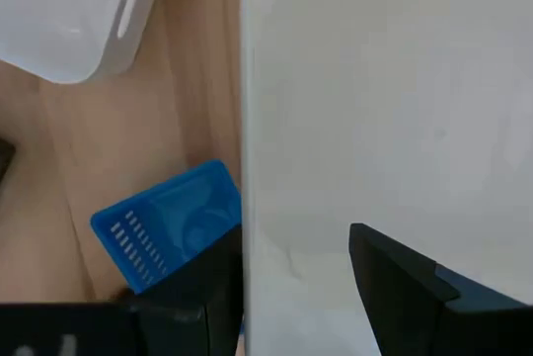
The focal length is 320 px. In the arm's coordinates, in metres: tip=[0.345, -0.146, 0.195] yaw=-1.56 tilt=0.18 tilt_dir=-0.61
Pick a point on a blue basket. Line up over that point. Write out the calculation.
Blue basket: at (159, 227)
Where the gripper would land: (281, 189)
Gap right in the image ≈ -0.099 m
Gap up in the image ≈ -0.065 m
Image right, in the arm's axes = (cos(yaw), sin(yaw)) = (cos(-1.56), sin(-1.56)) = (0.011, -1.000)
Image up, in the arm's axes = (-sin(yaw), cos(yaw)) = (1.000, 0.011)
Move = gap right · image right + gap up · image up = -0.099 · (0.011, -1.000) + (-0.065) · (1.000, 0.011) = (-0.066, 0.098) m
Target = tip + move = (0.345, -0.146) + (-0.066, 0.098) = (0.279, -0.048) m
Distance to move = √((-0.066)² + 0.098²) = 0.118 m
Lined up to begin with (within 0.02 m)? 0.118 ≥ 0.02, so no
